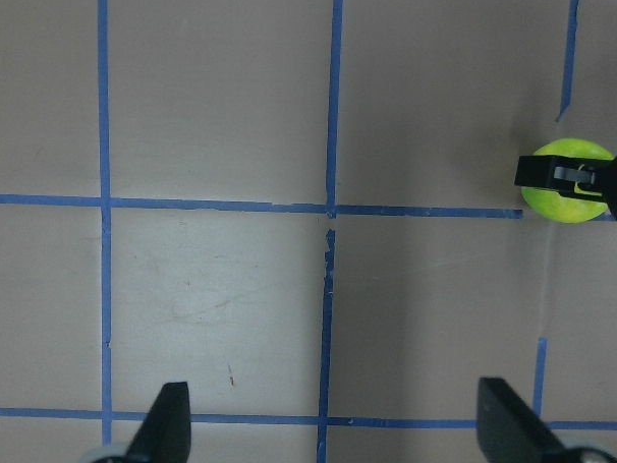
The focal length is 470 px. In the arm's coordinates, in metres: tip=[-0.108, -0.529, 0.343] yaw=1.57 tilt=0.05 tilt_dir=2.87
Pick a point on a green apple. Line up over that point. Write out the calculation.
Green apple: at (561, 209)
Going straight down, the gripper lands at: (303, 255)
Gap right in the image: about 0.243 m
Gap up in the image: about 0.045 m
Image right, in the arm's axes = (cos(yaw), sin(yaw)) = (cos(1.57), sin(1.57)) = (0.001, 1.000)
Image up, in the arm's axes = (-sin(yaw), cos(yaw)) = (-1.000, 0.001)
Move = gap right * image right + gap up * image up = 0.243 * (0.001, 1.000) + 0.045 * (-1.000, 0.001) = (-0.045, 0.243) m
Target = tip + move = (-0.108, -0.529) + (-0.045, 0.243) = (-0.153, -0.286) m
Length of the move = sqrt((-0.045)^2 + 0.243^2) = 0.247 m
Already lined up (within 0.02 m)? 0.247 >= 0.02, so no
